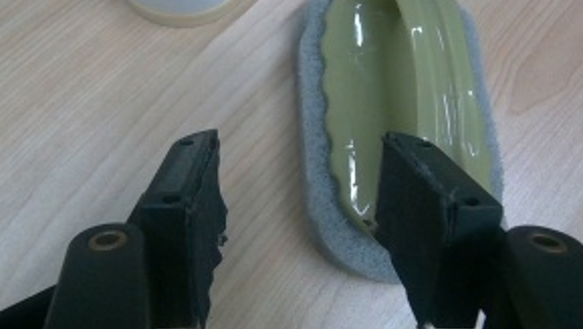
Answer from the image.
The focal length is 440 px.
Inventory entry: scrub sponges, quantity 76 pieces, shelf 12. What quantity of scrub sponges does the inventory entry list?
The entry lists 76 pieces.
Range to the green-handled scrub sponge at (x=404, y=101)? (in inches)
6.2 inches.
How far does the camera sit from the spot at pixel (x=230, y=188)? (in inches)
7.3 inches.
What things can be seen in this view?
Black gripper fingers, a green-handled scrub sponge, part of a pale round object, a wooden surface
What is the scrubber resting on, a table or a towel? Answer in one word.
Table
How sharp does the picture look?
Slightly soft and low resolution
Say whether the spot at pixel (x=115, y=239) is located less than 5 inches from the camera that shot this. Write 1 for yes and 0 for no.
1
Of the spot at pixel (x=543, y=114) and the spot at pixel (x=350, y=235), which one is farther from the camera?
The spot at pixel (x=543, y=114).
